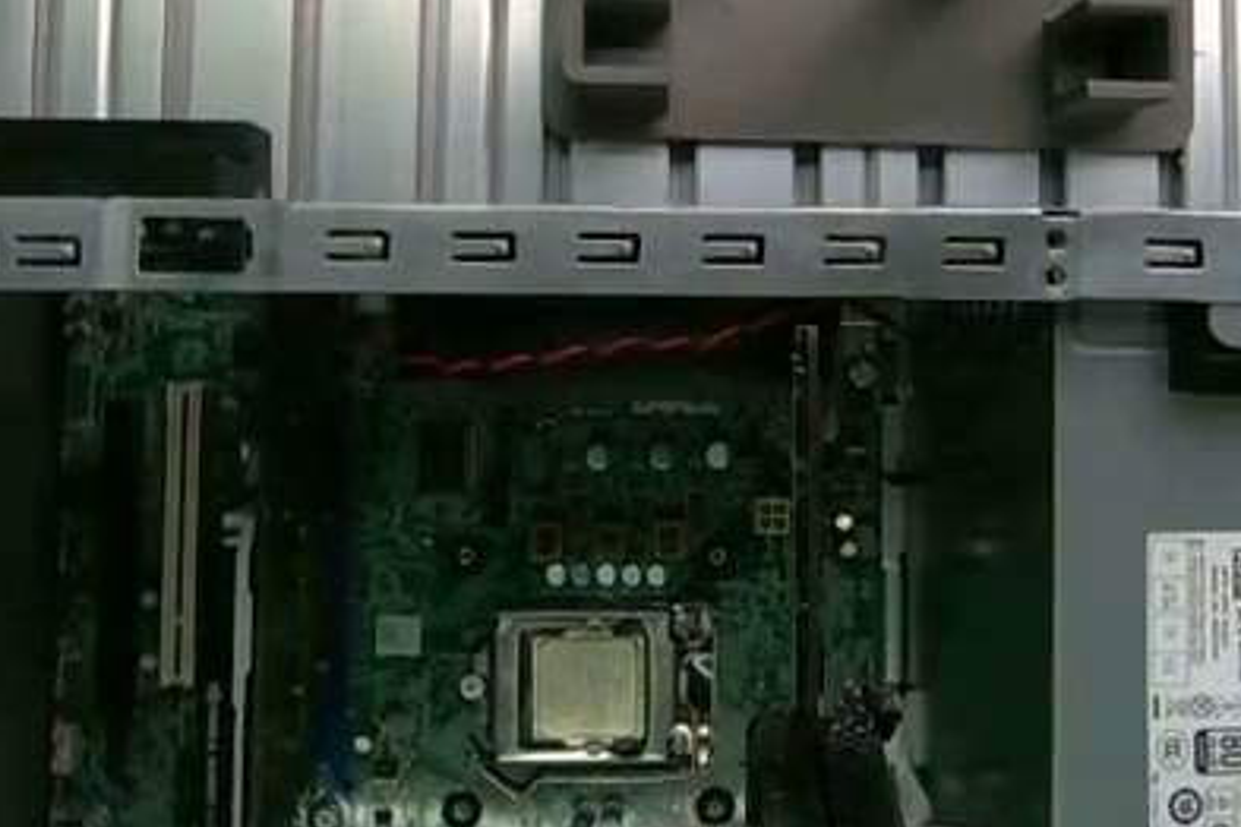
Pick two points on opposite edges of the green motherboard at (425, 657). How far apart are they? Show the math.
Physical size ≈ 24.5 cm
Edge pixels: (56, 647), (887, 671)
Size in the image = √((887 - 56)² + (671 - 647)²) = 831 px
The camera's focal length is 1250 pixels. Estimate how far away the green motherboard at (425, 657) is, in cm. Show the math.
Distance from the camera = focal length · physical size / size in the image = 1250 · 24.5 / 831 = 36.9 cm
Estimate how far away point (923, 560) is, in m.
0.372
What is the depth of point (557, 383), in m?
0.377
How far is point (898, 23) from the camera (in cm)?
39.6
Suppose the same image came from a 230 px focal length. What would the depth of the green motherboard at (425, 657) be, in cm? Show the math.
Distance from the camera = focal length · physical size / size in the image = 230 · 24.5 / 831 = 6.8 cm
